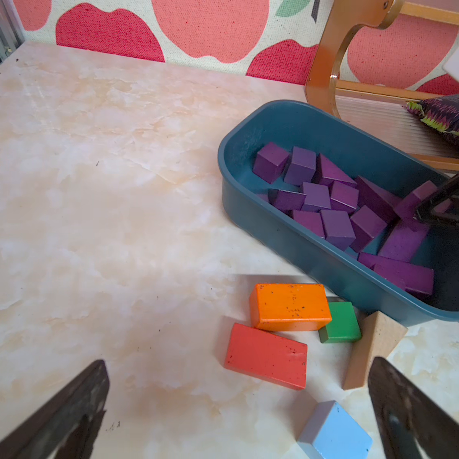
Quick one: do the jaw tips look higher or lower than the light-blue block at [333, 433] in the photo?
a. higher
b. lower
a.
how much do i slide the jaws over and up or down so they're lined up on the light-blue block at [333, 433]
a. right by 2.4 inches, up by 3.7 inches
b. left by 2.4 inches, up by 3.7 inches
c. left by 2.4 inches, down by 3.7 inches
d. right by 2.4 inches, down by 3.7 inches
d.
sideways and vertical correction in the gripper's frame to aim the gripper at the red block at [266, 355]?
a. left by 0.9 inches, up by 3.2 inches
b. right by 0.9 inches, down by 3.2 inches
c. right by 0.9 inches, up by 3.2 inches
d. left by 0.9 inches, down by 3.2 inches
b.
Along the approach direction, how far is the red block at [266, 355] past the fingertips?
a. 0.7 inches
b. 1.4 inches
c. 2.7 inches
c.
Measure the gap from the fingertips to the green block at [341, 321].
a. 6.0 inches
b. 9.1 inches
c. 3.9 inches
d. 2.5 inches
a.
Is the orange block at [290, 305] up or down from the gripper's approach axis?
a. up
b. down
b.
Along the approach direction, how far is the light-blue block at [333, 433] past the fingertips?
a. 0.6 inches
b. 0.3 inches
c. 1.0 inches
c.
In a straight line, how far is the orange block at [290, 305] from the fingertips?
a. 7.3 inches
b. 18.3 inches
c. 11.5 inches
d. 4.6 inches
d.
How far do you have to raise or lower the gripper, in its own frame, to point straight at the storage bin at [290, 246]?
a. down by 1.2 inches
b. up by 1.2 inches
a.
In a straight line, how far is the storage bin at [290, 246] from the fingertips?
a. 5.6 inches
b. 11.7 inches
a.
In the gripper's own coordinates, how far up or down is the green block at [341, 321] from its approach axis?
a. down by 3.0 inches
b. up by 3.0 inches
a.
